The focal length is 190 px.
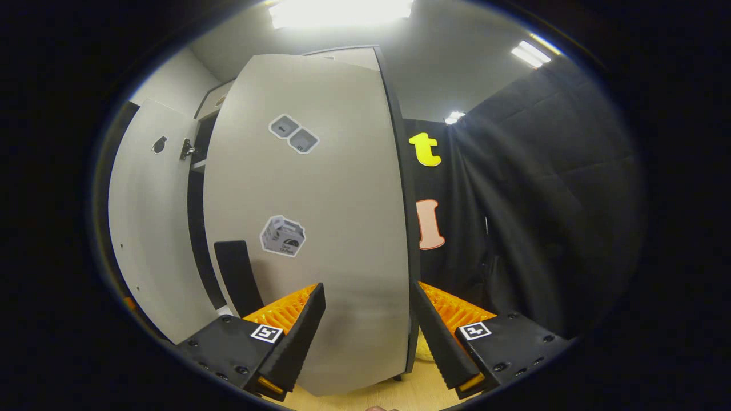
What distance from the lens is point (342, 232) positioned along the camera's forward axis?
212mm

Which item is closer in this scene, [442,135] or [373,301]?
[373,301]

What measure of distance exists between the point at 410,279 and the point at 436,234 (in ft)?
2.366

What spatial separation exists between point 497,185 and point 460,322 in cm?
90.8

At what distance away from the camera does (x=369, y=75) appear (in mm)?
241

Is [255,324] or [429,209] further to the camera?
[429,209]

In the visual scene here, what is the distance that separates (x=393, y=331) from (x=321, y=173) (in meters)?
0.279

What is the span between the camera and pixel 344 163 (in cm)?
21.9

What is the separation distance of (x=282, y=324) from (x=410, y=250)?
183mm

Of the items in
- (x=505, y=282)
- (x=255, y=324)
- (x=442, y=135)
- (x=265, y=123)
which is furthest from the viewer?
(x=442, y=135)

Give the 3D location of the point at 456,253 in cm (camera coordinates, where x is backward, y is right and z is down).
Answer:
(-87.4, 49.5, 27.2)

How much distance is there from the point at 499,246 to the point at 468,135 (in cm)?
75.5

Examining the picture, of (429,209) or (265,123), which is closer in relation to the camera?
(265,123)

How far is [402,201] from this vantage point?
0.746 feet

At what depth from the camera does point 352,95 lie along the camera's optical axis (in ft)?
0.754

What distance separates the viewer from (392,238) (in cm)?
22.2

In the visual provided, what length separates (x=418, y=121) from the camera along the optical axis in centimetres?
108.1

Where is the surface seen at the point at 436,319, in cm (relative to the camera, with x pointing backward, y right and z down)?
(-8.0, 4.0, 7.1)

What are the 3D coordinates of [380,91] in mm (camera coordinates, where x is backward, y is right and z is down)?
(-239, 24, -220)

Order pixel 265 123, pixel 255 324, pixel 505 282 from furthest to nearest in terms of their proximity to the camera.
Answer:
pixel 505 282, pixel 265 123, pixel 255 324

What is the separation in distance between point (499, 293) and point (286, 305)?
3.196ft

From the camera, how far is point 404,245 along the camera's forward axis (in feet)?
0.733

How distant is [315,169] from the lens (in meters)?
0.212
